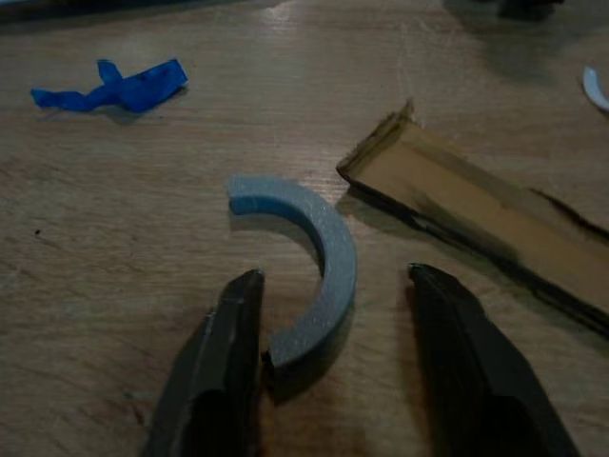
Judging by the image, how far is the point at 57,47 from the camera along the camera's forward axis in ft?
0.66

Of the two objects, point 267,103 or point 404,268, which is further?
point 267,103

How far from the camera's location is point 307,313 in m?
0.10

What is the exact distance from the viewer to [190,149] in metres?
0.15

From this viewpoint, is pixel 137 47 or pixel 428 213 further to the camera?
pixel 137 47

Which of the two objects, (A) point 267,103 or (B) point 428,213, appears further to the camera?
(A) point 267,103

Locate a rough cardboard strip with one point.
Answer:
(485,219)

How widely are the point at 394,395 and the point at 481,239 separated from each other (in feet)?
0.18

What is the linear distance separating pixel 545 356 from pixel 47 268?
146 mm

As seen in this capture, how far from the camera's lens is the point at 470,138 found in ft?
0.51

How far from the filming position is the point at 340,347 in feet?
0.34

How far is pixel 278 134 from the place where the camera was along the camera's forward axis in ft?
0.51

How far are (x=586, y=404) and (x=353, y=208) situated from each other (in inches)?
3.19

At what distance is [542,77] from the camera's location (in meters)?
0.18

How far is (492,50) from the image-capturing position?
195 mm

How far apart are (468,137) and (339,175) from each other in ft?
0.19

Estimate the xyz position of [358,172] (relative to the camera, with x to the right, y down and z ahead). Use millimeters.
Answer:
(18, -19, 132)

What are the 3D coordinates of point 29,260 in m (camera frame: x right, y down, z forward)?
(-0.087, 0.009, 0.122)
